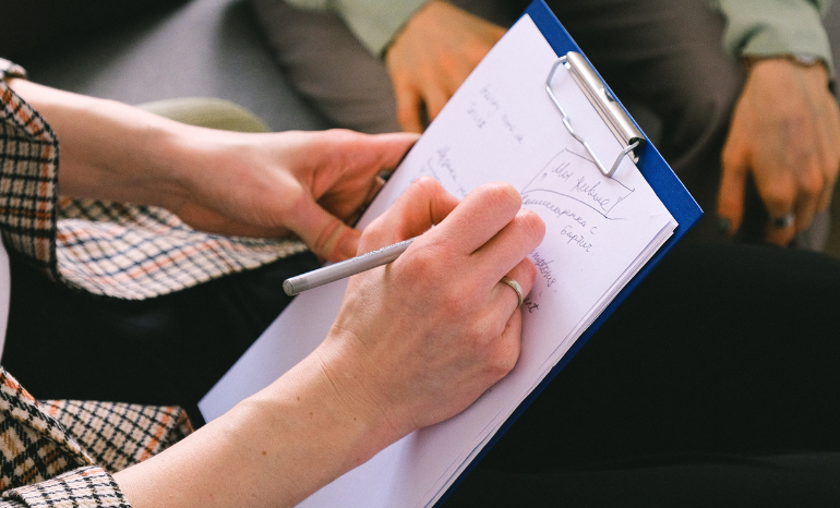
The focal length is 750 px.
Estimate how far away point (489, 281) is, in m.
0.520
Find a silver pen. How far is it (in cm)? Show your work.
Location: (345, 268)
Edge pixels: (283, 289), (416, 238)
Size in pixels = sqrt((416 - 283)^2 + (289 - 238)^2) = 142 px
Actual size ≈ 10.0 cm
Distance = focal length * actual size / size in pixels = 750 * 10.0 / 142 = 52.8 cm
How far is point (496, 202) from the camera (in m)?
0.514
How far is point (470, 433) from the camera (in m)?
0.534
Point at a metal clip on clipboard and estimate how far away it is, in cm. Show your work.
Location: (600, 106)
Edge pixels: (563, 57), (634, 161)
Size in pixels = sqrt((634 - 563)^2 + (161 - 57)^2) = 126 px
Actual size ≈ 9.0 cm
Distance = focal length * actual size / size in pixels = 750 * 9.0 / 126 = 53.6 cm
